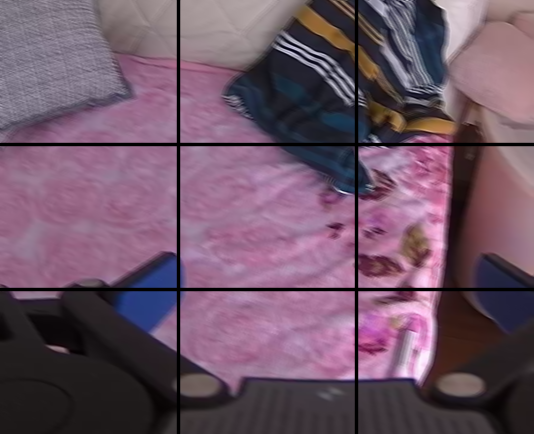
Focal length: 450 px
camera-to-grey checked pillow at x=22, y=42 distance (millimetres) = 736
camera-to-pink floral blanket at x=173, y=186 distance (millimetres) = 701
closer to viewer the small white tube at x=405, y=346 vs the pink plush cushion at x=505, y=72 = small white tube
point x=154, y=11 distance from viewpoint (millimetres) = 856
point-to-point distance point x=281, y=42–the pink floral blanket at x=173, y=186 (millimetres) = 306
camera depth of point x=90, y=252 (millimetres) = 637
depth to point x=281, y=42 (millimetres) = 734
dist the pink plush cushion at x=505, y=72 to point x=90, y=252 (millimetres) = 735
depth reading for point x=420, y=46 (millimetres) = 662
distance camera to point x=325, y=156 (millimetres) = 668
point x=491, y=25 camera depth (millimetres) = 708
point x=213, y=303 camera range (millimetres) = 574
